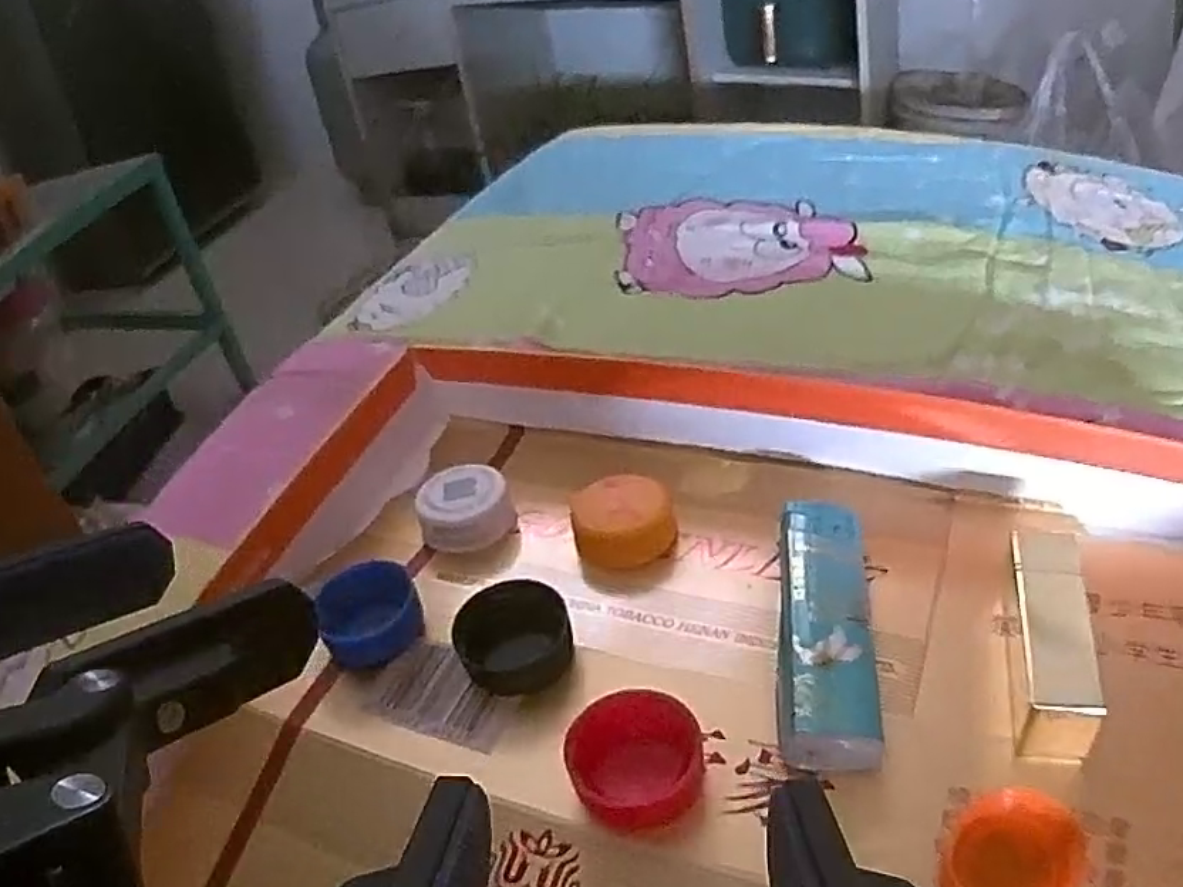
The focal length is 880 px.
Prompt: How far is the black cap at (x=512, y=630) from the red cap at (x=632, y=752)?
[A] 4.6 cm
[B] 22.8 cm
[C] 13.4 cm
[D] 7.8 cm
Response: [A] 4.6 cm

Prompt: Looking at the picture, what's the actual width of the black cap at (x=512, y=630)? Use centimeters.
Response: 3.1 cm

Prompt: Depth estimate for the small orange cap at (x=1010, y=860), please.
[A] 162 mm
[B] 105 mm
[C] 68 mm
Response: [A] 162 mm

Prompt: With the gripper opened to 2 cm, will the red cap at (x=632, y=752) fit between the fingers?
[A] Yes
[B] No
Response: [B] No

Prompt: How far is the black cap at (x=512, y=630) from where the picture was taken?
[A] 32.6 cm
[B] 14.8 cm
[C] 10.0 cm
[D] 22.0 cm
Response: [D] 22.0 cm

